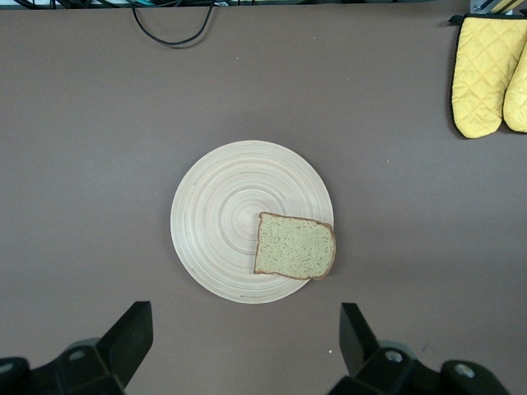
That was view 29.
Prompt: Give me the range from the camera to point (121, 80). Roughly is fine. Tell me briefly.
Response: Along the camera's viewing axis, point (121, 80) is 62 centimetres out.

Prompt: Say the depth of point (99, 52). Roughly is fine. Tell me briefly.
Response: Measured from the camera, point (99, 52) is 62 centimetres away.

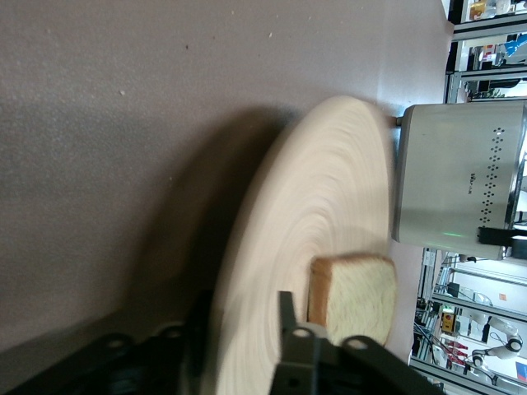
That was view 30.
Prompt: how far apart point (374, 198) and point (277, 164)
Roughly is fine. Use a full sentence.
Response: Taking depth into account, point (374, 198) and point (277, 164) are 20 centimetres apart.

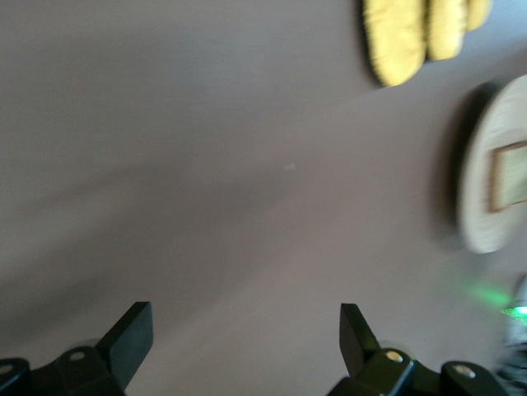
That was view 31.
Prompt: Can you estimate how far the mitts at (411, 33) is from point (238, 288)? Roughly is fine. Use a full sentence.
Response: The distance separating point (238, 288) and the mitts at (411, 33) is roughly 33 centimetres.

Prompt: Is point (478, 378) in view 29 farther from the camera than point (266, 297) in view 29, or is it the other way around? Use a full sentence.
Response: Of point (478, 378) in view 29 and point (266, 297) in view 29, the more remote from the camera is point (266, 297) in view 29.

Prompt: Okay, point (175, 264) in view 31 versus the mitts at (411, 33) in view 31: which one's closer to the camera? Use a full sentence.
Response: In the comparison between point (175, 264) in view 31 and the mitts at (411, 33) in view 31, the closer to the camera is point (175, 264) in view 31.

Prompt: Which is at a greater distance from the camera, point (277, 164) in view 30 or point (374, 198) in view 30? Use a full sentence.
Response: Of point (277, 164) in view 30 and point (374, 198) in view 30, the one sitting further away is point (374, 198) in view 30.

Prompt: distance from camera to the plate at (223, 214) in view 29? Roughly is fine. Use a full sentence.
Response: The camera is separated from the plate at (223, 214) in view 29 by 62 centimetres.

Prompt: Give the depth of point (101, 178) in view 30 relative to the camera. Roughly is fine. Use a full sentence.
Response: The image puts point (101, 178) in view 30 at a depth of 12 centimetres.

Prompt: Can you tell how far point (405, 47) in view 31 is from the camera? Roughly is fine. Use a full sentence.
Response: The estimated depth of point (405, 47) in view 31 from the camera is 35 centimetres.

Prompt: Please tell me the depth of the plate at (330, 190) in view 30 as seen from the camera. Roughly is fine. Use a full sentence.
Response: The distance from the camera to the plate at (330, 190) in view 30 comes out to 26 centimetres.

